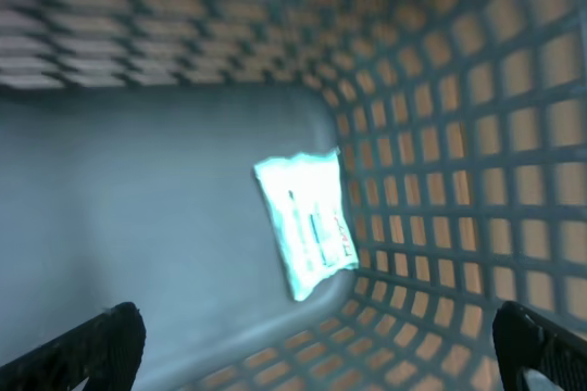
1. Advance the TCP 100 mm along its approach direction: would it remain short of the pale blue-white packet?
yes
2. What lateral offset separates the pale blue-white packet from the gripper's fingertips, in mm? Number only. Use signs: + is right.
-12
